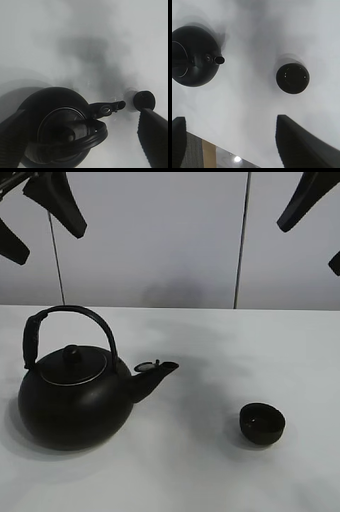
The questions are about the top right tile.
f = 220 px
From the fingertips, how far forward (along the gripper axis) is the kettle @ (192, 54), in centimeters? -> About 23.2 centimeters.
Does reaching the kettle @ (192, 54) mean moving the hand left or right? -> Left.
